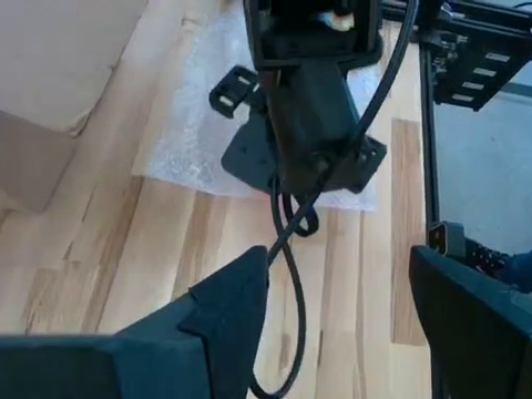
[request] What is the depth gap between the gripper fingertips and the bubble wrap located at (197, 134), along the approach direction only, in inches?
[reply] about 16.1 in
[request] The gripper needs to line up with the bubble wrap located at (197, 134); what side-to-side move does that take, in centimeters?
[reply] 16.9 cm to the left
